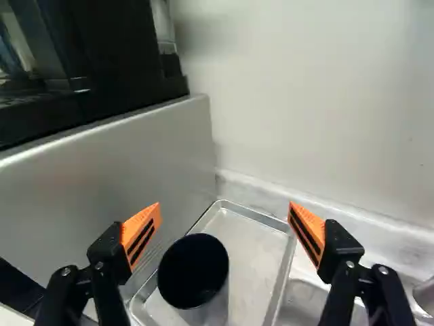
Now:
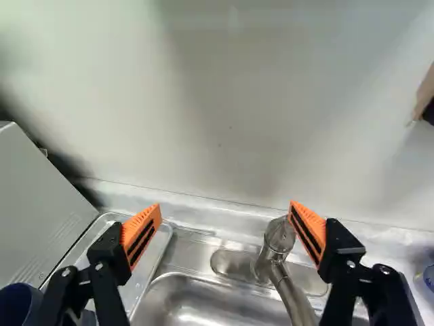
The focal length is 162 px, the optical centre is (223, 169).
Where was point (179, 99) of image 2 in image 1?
[389, 85]
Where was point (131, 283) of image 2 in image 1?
[258, 277]
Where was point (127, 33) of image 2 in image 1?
[367, 20]
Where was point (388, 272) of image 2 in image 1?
on the gripper
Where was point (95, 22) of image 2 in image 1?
[338, 9]
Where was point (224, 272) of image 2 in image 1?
hidden
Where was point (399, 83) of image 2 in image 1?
out of view
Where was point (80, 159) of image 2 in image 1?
[217, 144]
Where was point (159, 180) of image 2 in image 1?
[293, 176]
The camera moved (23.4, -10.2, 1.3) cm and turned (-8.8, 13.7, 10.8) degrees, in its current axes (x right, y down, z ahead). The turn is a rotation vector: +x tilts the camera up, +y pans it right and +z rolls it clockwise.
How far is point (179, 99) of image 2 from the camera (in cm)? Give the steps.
In image 1: (389, 85)
Lens distortion: too large to triangulate
Depth ≈ 25.6 cm
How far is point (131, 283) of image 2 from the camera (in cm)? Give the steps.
In image 1: (258, 277)
Lens distortion: small
Corrected for the turn = (258, 277) rotated by (8.8, -13.7, -10.8) degrees = (233, 238)
Parallax in x = 233 - 131 = 102 px
Pixels from centre = 233 - 223 = 10 px
Depth = (focal length · move right - pixels from centre · move ahead) / parallax = (162 · 23.4 - 10 · 1.3) / 102 = (3790.8 - 13) / 102 = 3777.8 / 102 = 37.0 cm
